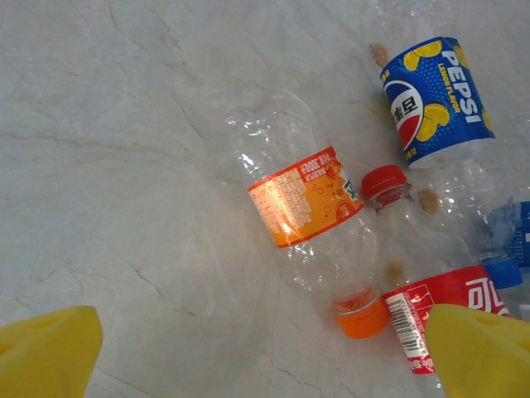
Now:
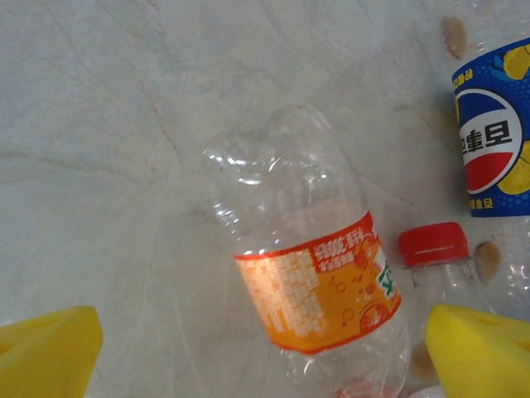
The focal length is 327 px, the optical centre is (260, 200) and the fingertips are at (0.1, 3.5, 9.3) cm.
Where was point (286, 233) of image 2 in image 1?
[281, 161]
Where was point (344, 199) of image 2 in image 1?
[315, 139]
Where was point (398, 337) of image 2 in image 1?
[364, 227]
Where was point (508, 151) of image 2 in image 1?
[417, 114]
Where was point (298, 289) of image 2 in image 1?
[294, 195]
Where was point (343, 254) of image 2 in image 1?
[318, 169]
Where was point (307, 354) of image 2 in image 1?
[306, 240]
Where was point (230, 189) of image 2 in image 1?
[243, 141]
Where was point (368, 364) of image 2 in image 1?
[347, 243]
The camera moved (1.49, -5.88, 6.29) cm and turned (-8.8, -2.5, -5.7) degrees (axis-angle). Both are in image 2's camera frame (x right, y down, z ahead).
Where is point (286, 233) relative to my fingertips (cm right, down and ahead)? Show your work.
In image 1: (281, 161)
Lens distortion: small
Without the rotation = (281, 161) rotated by (8.8, 2.5, 5.7) degrees = (303, 112)
Parallax in y = 112 − 233 = -121 px
Pixels from centre = 112 − 200 = -88 px
Depth = (focal length × move down − pixels from centre × move ahead) ÷ parallax = (327 × (-5.88) − (-88) × 6.29) ÷ (-121) = (-1922.76 − (-553.52)) ÷ (-121) = -1369.24 ÷ (-121) = 11.3 cm
Right of the camera = (x − centre x) × depth ÷ focal length = (286 − 260) × 11.3 ÷ 327 = 0.9 cm
Down from the camera = (y − centre y) × depth ÷ focal length = (233 − 200) × 11.3 ÷ 327 = 1.1 cm
Offset = (right, down, depth) − fingertips = (0.9, 1.1, 11.3) − (0.1, 3.5, 9.3) = (0.8, -2.4, 2.0) cm
Between the fingers? no
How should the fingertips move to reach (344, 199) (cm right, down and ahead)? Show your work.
In image 1: (315, 139)
Lens distortion: small
Without the rotation = (315, 139) rotated by (8.8, 2.5, 5.7) degrees = (341, 91)
Parallax in y = 91 − 199 = -108 px
Pixels from centre = 91 − 200 = -109 px
Depth = (focal length × move down − pixels from centre × move ahead) ÷ parallax = (327 × (-5.88) − (-109) × 6.29) ÷ (-108) = (-1922.76 − (-685.61)) ÷ (-108) = -1237.15 ÷ (-108) = 11.5 cm
Right of the camera = (x − centre x) × depth ÷ focal length = (344 − 260) × 11.5 ÷ 327 = 3.0 cm
Down from the camera = (y − centre y) × depth ÷ focal length = (199 − 200) × 11.5 ÷ 327 = 0.0 cm
Offset = (right, down, depth) − fingertips = (3.0, 0.0, 11.5) − (0.1, 3.5, 9.3) = (2.9, -3.5, 2.2) cm
Between the fingers? no
